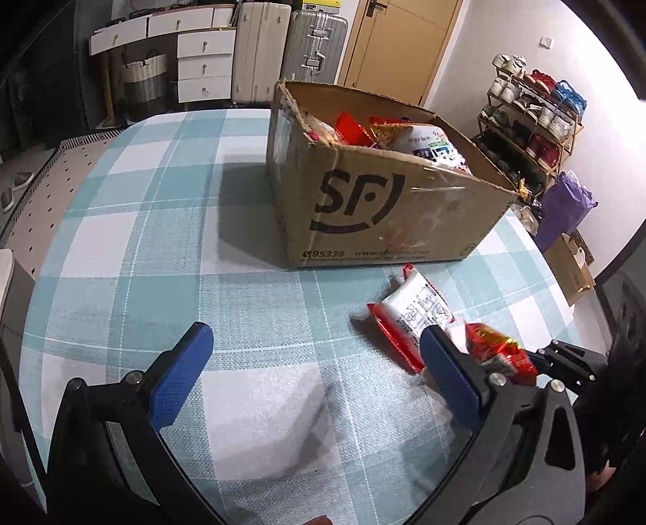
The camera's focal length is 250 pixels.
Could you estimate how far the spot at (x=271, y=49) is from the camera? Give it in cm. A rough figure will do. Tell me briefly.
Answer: Estimated at 112 cm.
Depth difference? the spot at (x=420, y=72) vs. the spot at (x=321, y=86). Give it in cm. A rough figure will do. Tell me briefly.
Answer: About 152 cm further away.
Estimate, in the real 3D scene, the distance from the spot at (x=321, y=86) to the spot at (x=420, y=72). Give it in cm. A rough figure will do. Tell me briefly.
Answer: Around 238 cm.
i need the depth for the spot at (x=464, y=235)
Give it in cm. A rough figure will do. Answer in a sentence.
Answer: Its depth is about 20 cm.
